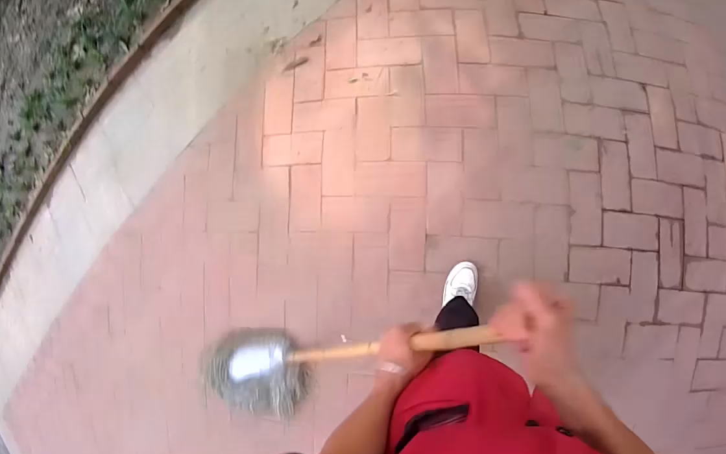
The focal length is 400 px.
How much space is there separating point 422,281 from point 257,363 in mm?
615

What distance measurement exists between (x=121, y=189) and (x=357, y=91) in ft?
3.638

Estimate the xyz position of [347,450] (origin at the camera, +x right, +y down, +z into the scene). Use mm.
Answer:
(-13, 268, 429)

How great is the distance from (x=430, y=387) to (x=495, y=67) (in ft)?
3.623

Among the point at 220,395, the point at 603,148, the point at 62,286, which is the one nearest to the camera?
the point at 603,148

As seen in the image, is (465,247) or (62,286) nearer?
(465,247)

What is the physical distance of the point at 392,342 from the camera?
22.88 inches

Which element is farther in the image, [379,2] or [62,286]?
[62,286]

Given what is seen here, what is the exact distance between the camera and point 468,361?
0.532 m

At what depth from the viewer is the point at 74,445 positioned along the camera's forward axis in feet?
4.967

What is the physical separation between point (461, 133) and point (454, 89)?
156 millimetres

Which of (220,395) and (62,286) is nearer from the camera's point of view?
(220,395)

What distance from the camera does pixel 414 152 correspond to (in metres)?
1.268

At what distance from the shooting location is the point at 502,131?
3.998 ft

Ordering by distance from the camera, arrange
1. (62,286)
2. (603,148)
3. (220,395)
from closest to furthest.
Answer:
(603,148), (220,395), (62,286)

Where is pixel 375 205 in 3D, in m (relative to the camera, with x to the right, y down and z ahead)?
(0.042, -0.070, 1.292)

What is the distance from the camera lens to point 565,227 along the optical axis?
1164 millimetres

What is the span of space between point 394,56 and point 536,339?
117.5 cm

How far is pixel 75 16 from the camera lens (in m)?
1.613

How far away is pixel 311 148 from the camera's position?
4.435 feet

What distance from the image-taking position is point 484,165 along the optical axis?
1226 millimetres

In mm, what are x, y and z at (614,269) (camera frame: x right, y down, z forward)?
(827, 106, 1115)

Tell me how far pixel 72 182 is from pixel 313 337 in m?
1.464
